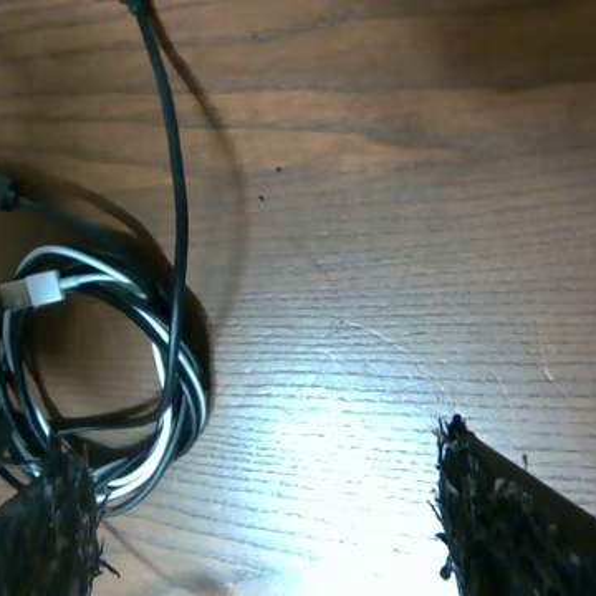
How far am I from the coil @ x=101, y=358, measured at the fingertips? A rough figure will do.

18 centimeters

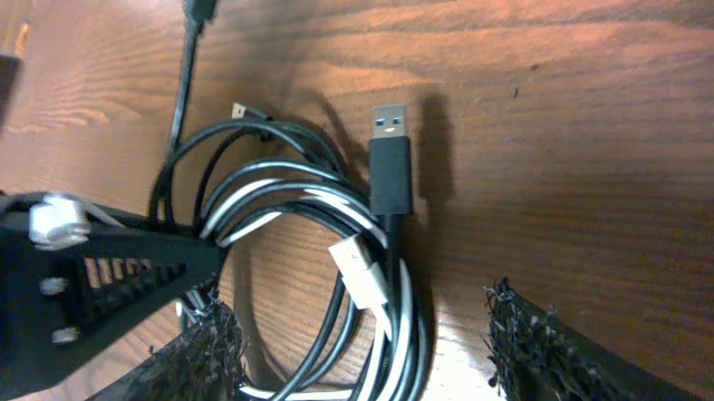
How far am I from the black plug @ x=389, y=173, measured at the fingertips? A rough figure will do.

5 centimeters

